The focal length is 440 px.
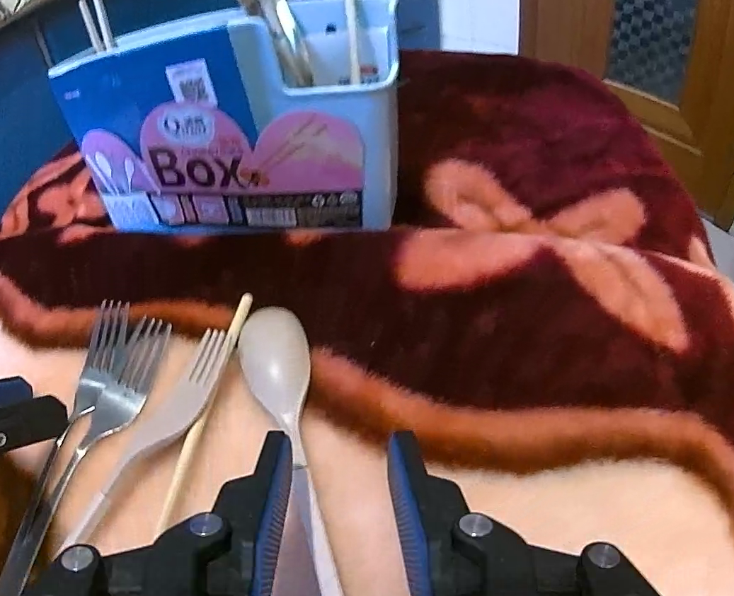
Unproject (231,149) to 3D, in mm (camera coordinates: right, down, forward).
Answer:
(-63, -71, 190)

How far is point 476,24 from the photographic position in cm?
124.5

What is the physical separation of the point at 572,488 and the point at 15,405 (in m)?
0.21

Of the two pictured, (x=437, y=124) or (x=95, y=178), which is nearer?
(x=95, y=178)

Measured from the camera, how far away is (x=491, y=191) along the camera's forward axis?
0.25 m

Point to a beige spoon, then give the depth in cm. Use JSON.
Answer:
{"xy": [274, 366], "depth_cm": 16.0}

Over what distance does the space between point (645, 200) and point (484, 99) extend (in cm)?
15.8

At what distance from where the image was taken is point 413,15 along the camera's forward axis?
1.17m

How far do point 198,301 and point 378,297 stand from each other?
0.279 ft

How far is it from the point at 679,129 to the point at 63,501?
5.082 feet

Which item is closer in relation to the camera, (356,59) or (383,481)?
(383,481)

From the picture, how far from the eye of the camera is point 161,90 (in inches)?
6.58

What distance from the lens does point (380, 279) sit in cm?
19.5

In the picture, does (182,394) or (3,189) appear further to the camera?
(3,189)

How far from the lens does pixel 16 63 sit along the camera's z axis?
1.404ft

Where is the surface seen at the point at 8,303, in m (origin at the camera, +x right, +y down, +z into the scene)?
(-0.231, -0.002, 0.211)

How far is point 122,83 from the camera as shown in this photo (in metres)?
0.16

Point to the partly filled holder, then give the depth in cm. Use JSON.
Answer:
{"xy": [335, 77], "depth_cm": 21.8}

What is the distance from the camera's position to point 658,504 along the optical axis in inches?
4.50

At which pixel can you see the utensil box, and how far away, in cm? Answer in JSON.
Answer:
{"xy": [229, 126], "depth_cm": 18.0}
